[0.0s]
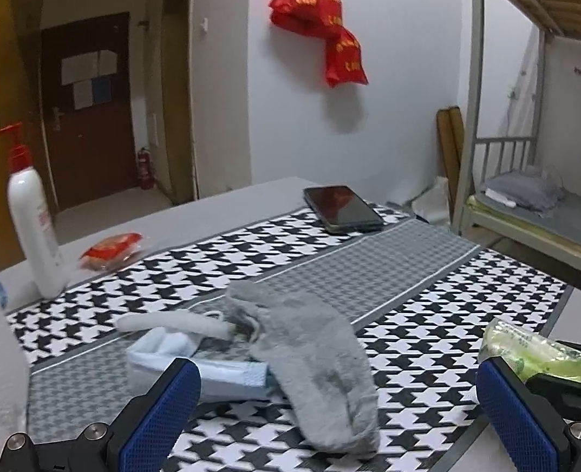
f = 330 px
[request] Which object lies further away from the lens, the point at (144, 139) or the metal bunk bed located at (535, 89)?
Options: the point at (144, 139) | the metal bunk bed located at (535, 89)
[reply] the point at (144, 139)
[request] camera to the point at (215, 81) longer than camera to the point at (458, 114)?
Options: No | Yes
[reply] No
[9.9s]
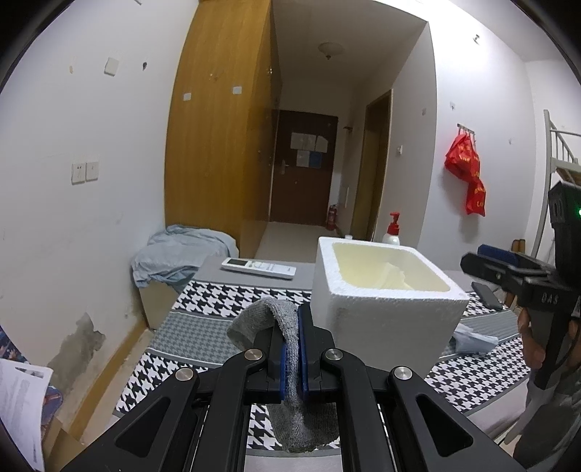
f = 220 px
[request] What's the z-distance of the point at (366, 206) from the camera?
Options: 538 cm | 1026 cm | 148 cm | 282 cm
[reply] 282 cm
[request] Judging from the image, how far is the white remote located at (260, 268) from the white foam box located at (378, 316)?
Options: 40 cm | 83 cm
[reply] 40 cm
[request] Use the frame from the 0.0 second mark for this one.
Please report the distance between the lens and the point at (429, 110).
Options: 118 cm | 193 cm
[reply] 193 cm
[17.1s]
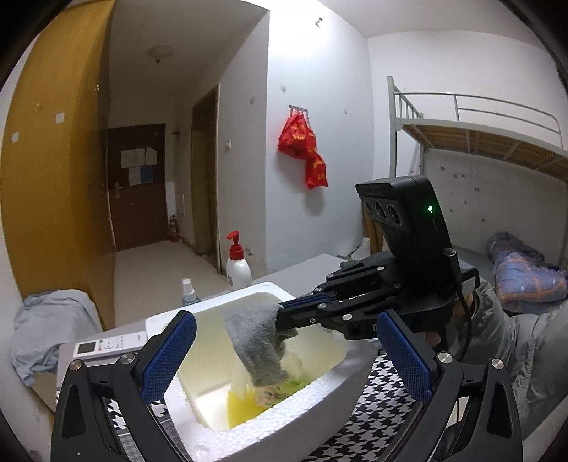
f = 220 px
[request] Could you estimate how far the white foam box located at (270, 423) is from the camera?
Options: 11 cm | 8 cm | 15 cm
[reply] 11 cm
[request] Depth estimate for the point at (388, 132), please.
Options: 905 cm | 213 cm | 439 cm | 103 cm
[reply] 213 cm
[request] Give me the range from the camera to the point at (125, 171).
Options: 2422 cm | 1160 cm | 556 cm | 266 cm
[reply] 266 cm
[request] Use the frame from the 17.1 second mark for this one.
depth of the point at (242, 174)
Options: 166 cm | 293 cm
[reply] 166 cm
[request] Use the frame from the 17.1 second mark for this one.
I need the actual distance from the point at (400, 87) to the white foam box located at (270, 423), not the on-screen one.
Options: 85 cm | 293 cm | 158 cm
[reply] 293 cm
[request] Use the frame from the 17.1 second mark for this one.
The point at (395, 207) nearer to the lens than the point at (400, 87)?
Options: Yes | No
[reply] Yes
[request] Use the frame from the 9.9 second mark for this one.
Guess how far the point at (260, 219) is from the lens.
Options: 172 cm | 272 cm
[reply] 272 cm
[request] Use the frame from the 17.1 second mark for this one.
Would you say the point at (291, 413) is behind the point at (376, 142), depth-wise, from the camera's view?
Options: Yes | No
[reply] No
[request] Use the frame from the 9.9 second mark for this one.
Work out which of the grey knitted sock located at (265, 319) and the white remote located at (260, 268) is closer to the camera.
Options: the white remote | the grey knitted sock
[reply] the grey knitted sock
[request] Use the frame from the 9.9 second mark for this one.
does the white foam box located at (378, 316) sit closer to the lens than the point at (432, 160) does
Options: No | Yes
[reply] Yes
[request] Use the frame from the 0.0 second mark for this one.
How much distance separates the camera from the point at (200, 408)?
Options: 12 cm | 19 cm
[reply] 19 cm
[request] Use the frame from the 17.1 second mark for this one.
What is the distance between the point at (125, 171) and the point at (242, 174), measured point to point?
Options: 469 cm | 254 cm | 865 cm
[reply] 254 cm
